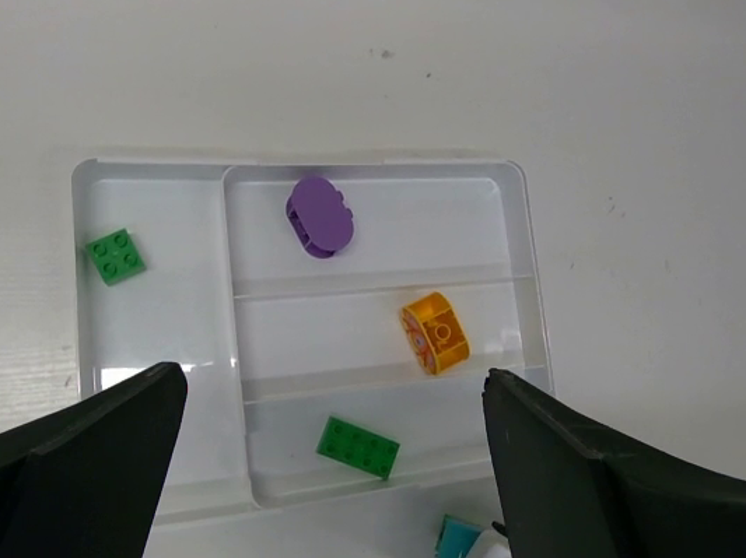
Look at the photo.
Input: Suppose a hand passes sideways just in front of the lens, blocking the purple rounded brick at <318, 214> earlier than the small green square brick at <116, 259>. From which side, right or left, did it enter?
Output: right
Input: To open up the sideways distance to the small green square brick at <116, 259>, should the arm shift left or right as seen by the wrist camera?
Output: right
